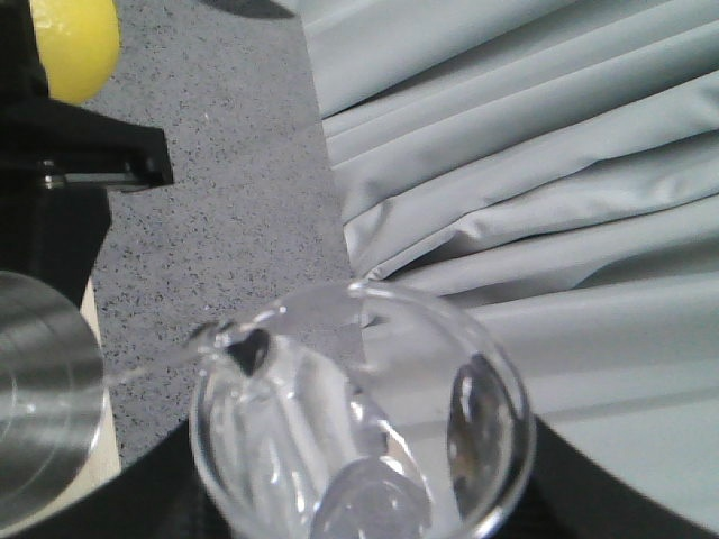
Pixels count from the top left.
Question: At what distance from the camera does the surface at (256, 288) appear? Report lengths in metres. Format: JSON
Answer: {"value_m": 0.426}

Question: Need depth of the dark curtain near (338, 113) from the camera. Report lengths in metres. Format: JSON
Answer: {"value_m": null}

